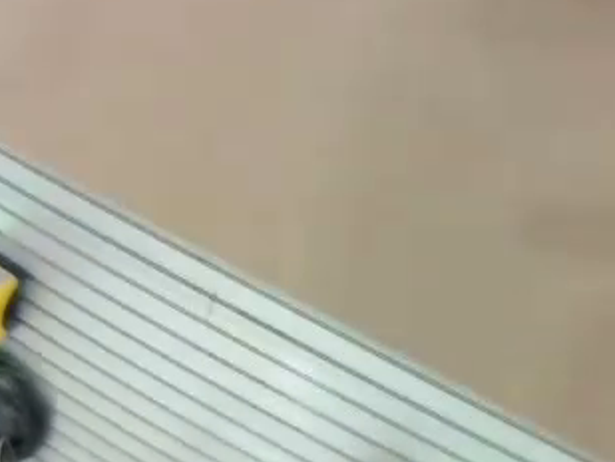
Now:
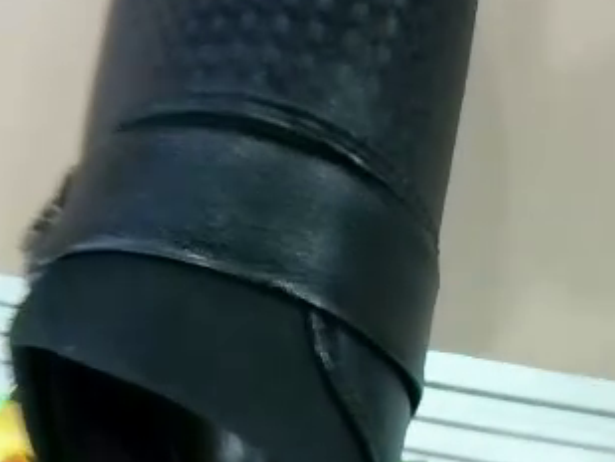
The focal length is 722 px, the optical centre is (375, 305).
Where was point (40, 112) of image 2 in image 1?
[78, 61]
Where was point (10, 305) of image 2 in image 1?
[6, 183]
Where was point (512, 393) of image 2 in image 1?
[329, 354]
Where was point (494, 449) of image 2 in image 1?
[307, 393]
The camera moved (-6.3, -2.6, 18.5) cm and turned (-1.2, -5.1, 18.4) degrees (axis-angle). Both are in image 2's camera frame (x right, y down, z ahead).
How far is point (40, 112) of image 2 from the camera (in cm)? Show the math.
In image 1: (78, 61)
Lens distortion: too large to triangulate
Depth by eye ~ 30.6 cm
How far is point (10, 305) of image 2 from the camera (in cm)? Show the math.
In image 1: (6, 183)
Lens distortion: too large to triangulate
Depth by eye ~ 54.5 cm
